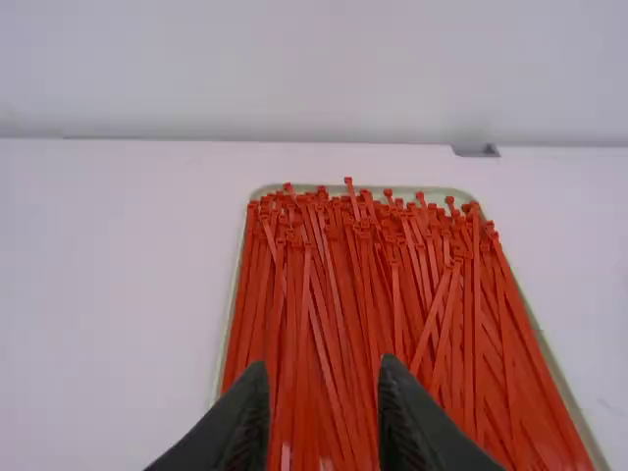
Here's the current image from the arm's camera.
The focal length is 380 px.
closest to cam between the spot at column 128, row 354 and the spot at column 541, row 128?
The spot at column 128, row 354.

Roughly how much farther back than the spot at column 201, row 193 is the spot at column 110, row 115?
0.080 m.

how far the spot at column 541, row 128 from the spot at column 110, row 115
0.619 m.

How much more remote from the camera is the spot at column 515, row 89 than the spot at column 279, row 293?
0.193 m.

